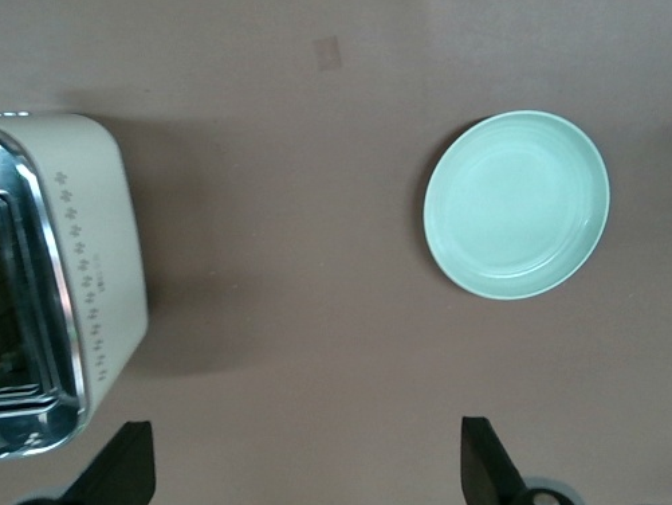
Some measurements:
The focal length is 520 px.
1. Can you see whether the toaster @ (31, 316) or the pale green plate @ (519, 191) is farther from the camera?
the pale green plate
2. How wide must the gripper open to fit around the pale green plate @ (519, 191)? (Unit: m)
0.199 m
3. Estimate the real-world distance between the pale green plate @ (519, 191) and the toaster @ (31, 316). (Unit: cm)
45.6 cm
